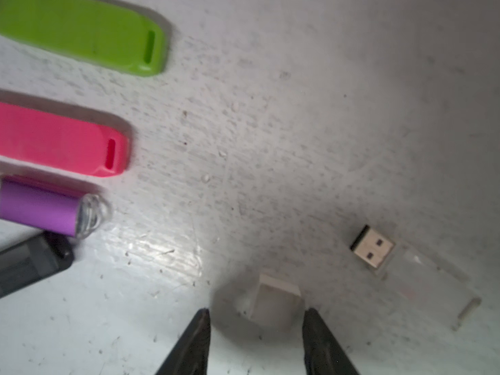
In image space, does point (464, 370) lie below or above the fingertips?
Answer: below
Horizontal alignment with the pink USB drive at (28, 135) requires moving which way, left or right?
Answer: left
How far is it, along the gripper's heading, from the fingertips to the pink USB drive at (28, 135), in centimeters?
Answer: 1.9 cm
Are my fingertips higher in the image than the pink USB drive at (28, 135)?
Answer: no
